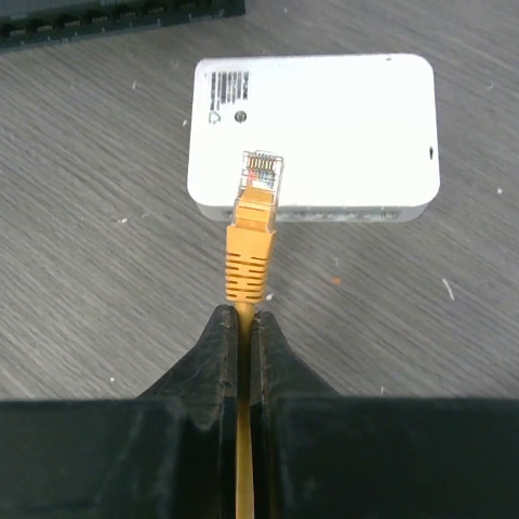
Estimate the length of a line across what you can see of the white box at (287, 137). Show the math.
Physical size ≈ 10.2 cm
Edge pixels: (190, 137), (437, 137)
Apparent size = 437 - 190 = 247 px
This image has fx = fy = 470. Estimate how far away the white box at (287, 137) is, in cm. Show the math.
Depth = focal length · physical size / apparent size = 470 · 10.2 / 247 = 19.4 cm
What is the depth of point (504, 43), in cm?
22.1
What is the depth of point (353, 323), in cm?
20.0
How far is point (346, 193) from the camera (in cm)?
18.8
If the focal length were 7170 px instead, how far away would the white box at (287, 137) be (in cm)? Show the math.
Depth = focal length · physical size / apparent size = 7170 · 10.2 / 247 = 296.1 cm
